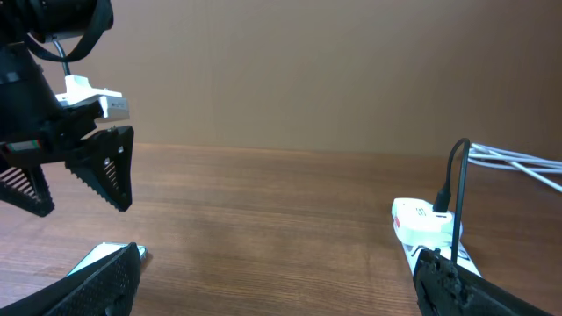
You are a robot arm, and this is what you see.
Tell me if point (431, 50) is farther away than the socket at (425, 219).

Yes.

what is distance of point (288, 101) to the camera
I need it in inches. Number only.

24

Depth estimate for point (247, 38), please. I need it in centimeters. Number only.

56

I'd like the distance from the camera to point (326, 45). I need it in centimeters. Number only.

55

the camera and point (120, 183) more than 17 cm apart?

Yes.

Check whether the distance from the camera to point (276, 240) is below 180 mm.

No.

